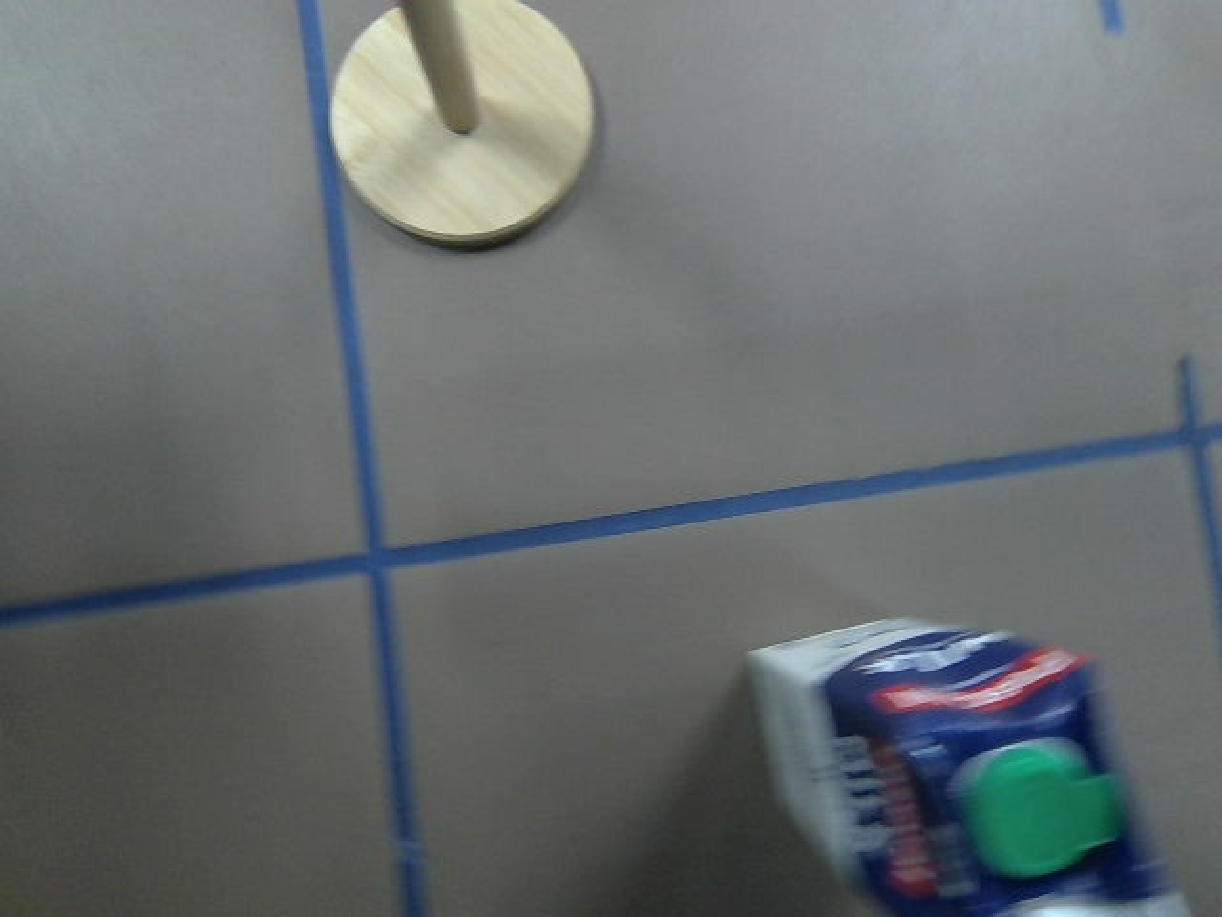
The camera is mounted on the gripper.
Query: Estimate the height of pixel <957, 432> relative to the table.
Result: 0.0 centimetres.
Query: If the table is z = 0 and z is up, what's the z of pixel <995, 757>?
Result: 18.5 centimetres.
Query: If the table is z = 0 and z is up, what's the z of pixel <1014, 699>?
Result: 17.5 centimetres.
